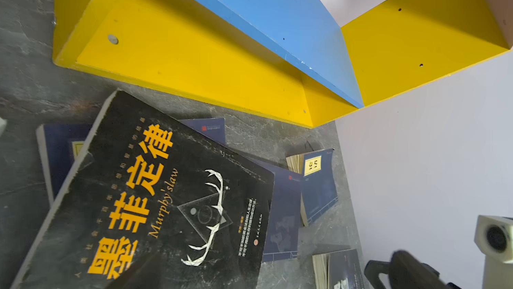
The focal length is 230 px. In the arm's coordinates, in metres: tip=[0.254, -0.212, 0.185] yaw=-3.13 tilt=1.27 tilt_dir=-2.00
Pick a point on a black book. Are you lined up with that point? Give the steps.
Black book: pixel (151, 203)
Going straight down, the gripper lands at: (87, 283)
Offset right in the picture ≈ 0.017 m
Offset up in the picture ≈ 0.056 m
Picture right, in the arm's axes = (cos(yaw), sin(yaw)) = (cos(-3.13), sin(-3.13)) = (-1.000, -0.012)
Picture up, in the arm's axes = (-sin(yaw), cos(yaw)) = (0.012, -1.000)
Move = offset right * picture right + offset up * picture up = 0.017 * (-1.000, -0.012) + 0.056 * (0.012, -1.000) = (-0.016, -0.056) m
New position = tip + move = (0.254, -0.212) + (-0.016, -0.056) = (0.238, -0.268) m
Length of the move = sqrt((-0.016)^2 + (-0.056)^2) = 0.058 m
Lined up (within 0.02 m)? 0.058 >= 0.02, so no
